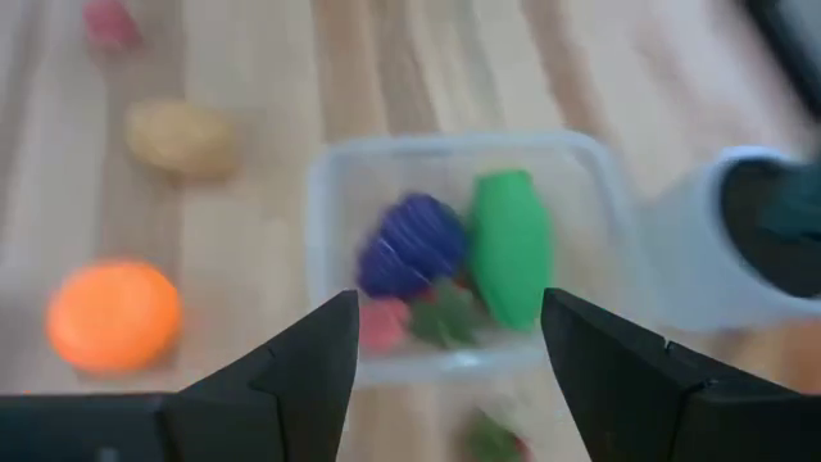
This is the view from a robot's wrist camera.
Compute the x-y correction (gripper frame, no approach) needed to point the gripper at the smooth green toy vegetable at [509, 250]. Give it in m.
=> Shift 0.041 m to the right and 0.031 m down.
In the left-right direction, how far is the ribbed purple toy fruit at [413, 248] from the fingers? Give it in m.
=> It's 0.010 m to the left.
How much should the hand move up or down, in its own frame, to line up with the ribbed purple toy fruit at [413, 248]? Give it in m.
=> For the arm to point straight at the ribbed purple toy fruit at [413, 248], its up/down shift in the end effector's frame is 0.026 m down.
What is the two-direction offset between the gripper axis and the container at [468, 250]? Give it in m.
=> Aligning the claw with the container at [468, 250] in the end effector's frame takes 0.020 m to the right and 0.033 m down.
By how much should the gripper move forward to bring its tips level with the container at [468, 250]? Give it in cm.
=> Roughly 11.2 cm ahead of the tips.
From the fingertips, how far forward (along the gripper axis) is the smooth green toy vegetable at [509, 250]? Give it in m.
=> Looks like 0.108 m.
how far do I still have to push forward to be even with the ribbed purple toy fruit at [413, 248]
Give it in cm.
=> Approximately 9.9 cm.
